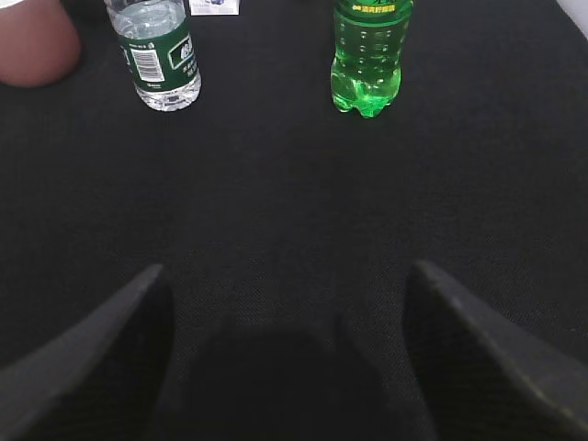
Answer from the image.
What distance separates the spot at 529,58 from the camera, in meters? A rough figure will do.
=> Roughly 0.42 meters.
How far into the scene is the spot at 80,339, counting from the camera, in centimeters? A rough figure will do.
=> The spot at 80,339 sits about 8 centimeters away.
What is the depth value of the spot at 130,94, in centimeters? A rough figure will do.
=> The depth is 42 centimeters.
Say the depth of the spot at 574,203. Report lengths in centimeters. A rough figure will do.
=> It's roughly 33 centimeters from the lens.
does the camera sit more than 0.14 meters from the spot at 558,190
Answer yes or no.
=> yes
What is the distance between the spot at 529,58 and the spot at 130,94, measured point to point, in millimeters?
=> Around 372 millimeters, point to point.
